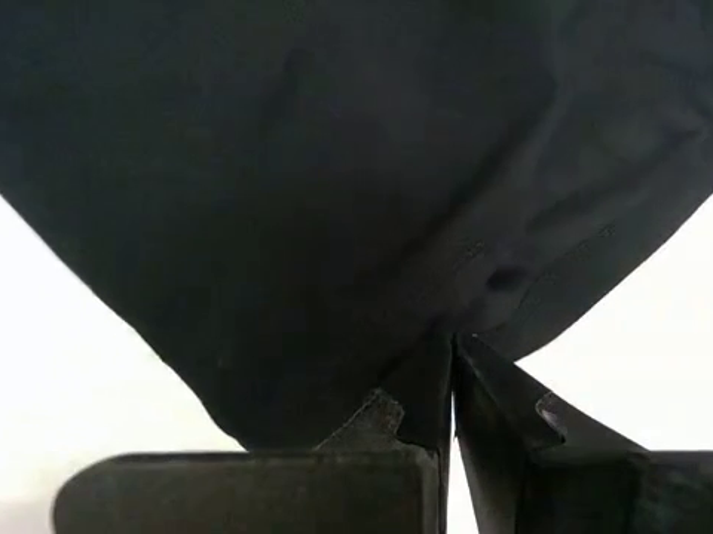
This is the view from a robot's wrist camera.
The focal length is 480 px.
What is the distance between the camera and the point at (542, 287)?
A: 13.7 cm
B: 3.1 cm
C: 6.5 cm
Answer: A
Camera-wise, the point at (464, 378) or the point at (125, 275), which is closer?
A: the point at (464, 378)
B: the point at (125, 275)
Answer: A
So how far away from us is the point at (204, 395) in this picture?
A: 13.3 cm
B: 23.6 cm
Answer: A
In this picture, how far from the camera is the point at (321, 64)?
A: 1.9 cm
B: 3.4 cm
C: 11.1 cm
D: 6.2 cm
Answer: C
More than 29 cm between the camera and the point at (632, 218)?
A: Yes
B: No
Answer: B
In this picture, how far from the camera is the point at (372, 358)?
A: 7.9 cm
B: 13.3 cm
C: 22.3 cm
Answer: B
